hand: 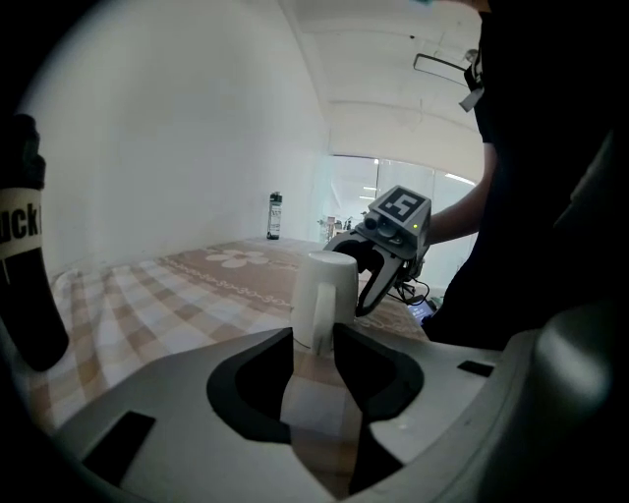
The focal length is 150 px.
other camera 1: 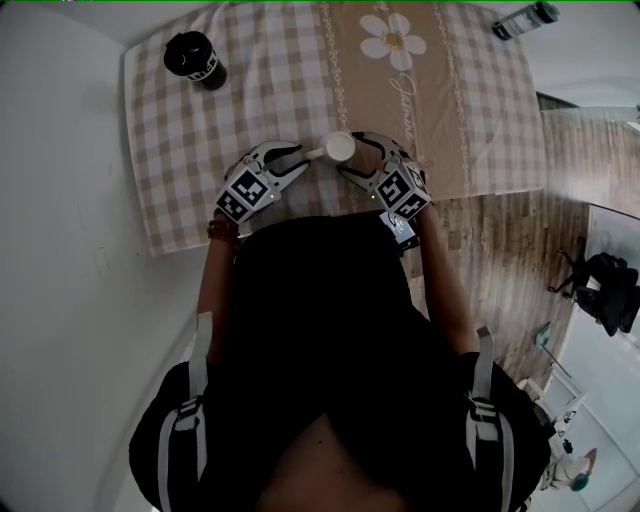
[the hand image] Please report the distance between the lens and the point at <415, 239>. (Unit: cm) 17.2 centimeters.
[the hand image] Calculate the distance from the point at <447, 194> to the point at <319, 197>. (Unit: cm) 274.6 centimeters.
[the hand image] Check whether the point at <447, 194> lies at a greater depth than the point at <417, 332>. Yes.
